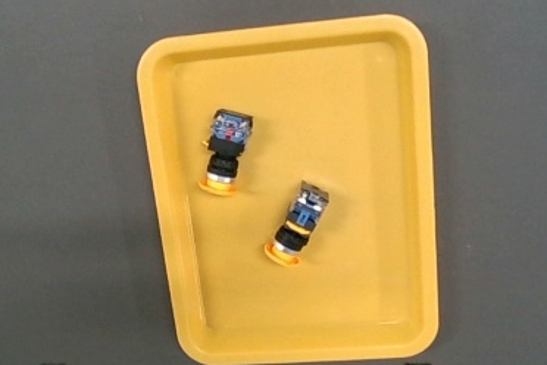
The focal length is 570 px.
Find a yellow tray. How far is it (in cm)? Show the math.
Pixel: (335, 91)
Edge pixels: (280, 27), (297, 361)
Apparent size = √((297 - 280)² + (361 - 27)²) = 334 px
Real size ≈ 33.3 cm
Distance from the camera = focal length × real size / apparent size = 570 × 33.3 / 334 = 56.8 cm
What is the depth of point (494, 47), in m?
0.518
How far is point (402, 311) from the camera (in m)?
0.586
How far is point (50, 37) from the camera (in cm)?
55.9
